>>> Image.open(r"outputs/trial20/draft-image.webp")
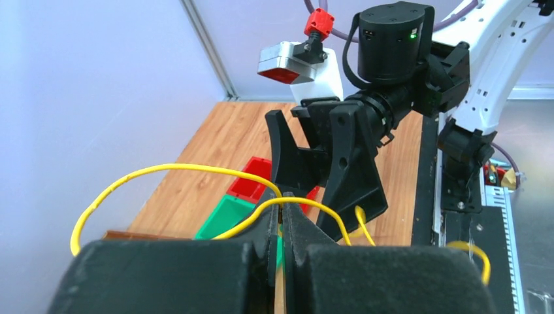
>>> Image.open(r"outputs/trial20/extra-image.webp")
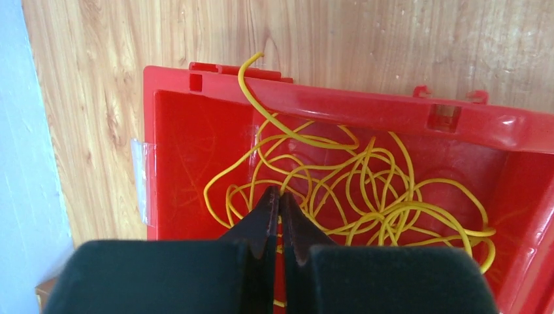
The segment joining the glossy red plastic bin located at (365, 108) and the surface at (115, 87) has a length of 27 cm.
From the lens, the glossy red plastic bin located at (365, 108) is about 8 cm away.
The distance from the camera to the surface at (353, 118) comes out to 8 cm.
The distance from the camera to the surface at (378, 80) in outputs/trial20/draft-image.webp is 27 cm.
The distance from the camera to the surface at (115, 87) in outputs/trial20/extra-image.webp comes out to 27 cm.
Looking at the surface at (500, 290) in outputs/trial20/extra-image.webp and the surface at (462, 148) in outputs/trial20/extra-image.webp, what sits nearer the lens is the surface at (500, 290) in outputs/trial20/extra-image.webp.
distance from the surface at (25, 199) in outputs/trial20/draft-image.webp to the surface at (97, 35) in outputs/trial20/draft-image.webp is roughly 39 cm
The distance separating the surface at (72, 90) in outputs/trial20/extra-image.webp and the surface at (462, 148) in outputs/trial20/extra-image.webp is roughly 37 cm.
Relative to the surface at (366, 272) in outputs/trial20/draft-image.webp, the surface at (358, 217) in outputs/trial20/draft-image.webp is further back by 21 cm.
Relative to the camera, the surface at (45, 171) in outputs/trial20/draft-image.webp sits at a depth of 59 cm.
